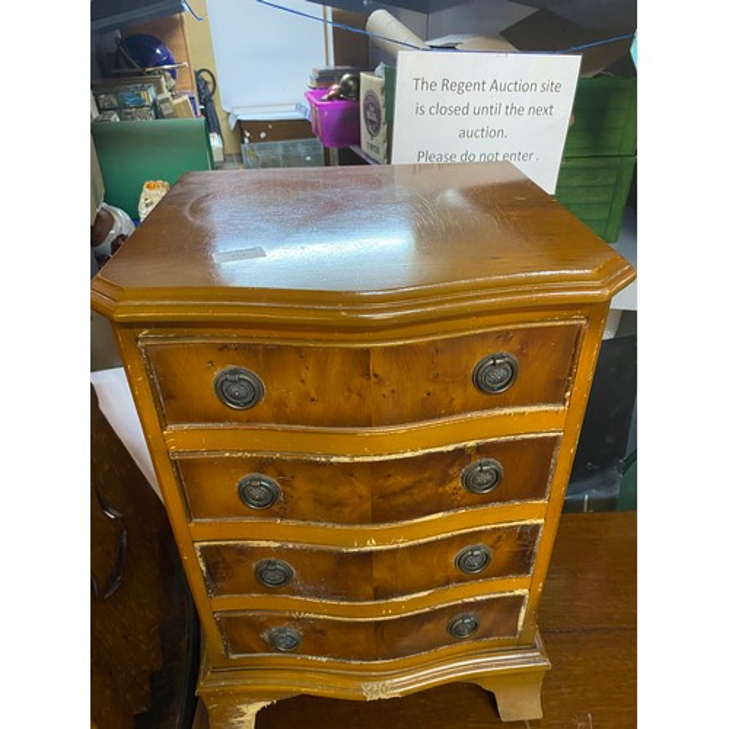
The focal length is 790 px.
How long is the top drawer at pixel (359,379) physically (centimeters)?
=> 41.2 cm
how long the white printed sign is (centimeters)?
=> 23.7 cm
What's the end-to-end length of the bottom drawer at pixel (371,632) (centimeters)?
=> 36.4 cm
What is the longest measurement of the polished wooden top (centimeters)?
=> 48.9 cm
